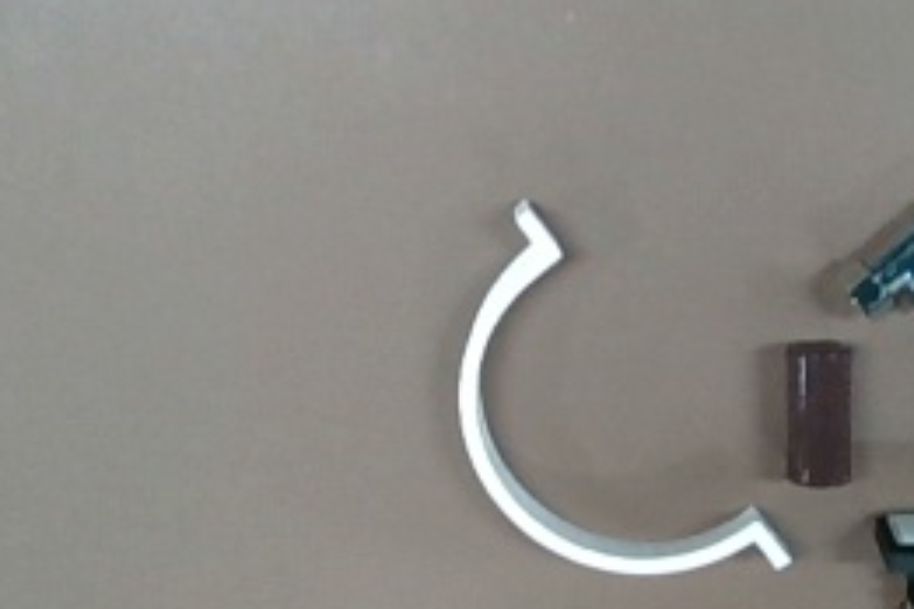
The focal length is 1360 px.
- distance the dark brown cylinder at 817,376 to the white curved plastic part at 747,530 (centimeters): 7.7
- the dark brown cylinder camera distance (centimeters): 58.9
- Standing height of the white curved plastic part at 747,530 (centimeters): 2.4
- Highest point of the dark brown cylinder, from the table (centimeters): 2.5
